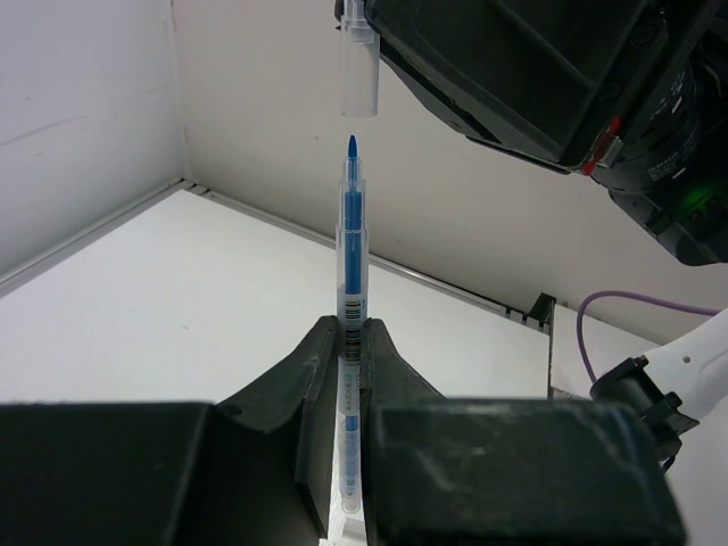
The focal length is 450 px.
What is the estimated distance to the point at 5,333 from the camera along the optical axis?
51.4cm

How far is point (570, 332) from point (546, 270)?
0.113 metres

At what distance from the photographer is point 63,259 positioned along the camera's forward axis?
0.643 metres

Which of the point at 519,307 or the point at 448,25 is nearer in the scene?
the point at 448,25

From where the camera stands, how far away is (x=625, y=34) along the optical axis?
0.131 m

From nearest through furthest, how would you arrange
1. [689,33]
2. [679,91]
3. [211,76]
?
[689,33]
[679,91]
[211,76]

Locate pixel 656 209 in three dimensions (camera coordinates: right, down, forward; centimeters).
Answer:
(16.4, -3.9, 24.9)

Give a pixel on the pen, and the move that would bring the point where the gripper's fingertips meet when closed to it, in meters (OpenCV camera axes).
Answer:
[352, 262], offset (0.001, -0.021, -0.019)

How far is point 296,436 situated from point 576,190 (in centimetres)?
71.4

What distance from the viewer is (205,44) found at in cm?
74.2

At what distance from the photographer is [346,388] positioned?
153 mm

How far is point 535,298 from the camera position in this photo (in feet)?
2.634

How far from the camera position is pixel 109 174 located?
28.86 inches

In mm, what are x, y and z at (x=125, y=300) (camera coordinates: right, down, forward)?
(-324, 30, 592)

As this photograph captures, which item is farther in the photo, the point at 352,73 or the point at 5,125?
the point at 5,125

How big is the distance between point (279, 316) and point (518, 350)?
1.194ft

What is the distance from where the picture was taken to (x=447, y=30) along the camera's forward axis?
112 mm

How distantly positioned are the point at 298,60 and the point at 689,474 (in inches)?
31.68
